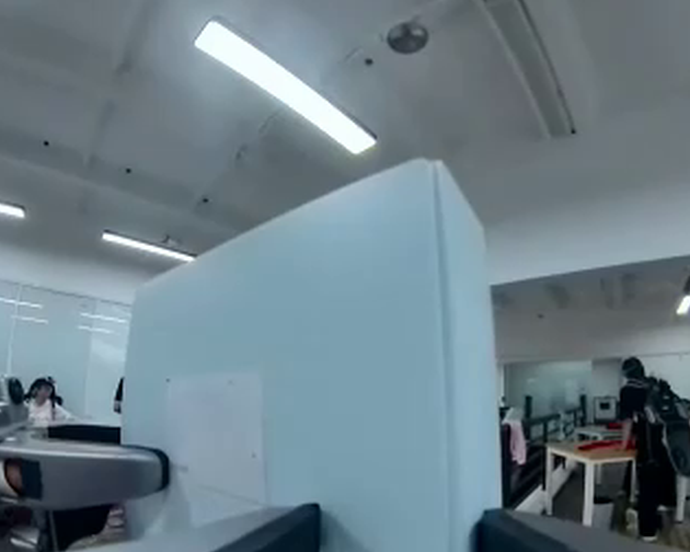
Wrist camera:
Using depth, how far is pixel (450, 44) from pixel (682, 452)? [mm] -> Close to 3657 mm.
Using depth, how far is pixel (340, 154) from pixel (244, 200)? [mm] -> Close to 1721 mm.
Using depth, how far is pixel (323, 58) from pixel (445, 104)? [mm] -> Close to 1085 mm.
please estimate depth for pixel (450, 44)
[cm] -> Around 222.0 cm.
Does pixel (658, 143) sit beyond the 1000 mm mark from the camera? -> yes
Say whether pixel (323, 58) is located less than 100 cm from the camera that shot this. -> no
